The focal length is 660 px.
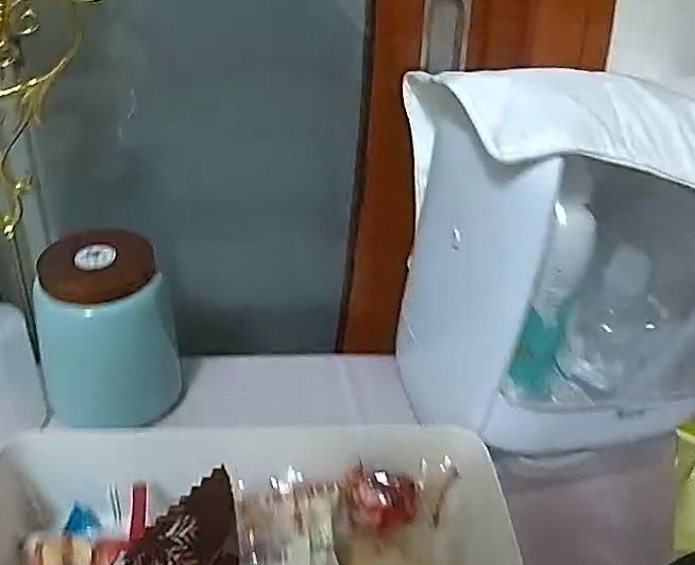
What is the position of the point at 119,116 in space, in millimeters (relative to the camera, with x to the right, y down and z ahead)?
(-165, -135, 478)

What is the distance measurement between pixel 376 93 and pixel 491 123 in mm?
169

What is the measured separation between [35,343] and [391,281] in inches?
12.19

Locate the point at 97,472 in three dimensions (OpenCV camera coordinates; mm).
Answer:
(-161, 122, 388)

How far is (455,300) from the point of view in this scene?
1.426 ft

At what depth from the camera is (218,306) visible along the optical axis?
1.974 feet

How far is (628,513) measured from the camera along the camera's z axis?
1.636ft

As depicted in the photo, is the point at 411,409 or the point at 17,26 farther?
the point at 411,409

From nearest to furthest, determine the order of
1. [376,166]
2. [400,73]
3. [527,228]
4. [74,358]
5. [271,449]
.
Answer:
[527,228]
[271,449]
[74,358]
[400,73]
[376,166]

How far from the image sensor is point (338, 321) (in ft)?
2.095

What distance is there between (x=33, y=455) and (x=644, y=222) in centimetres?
42.7

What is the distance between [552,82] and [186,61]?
0.260m

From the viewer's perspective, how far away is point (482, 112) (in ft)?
1.162

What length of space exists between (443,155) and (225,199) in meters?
0.198

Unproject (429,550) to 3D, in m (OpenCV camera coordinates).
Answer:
(0.063, 0.178, 0.425)

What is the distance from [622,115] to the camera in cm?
36.6

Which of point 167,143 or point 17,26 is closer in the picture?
point 17,26

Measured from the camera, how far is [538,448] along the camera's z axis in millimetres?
436

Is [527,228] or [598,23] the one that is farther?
[598,23]

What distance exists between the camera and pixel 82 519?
1.286 feet

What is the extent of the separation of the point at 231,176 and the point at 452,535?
32.4 cm

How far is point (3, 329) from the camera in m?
0.423

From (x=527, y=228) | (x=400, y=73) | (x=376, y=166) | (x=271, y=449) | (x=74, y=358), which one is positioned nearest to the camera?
(x=527, y=228)
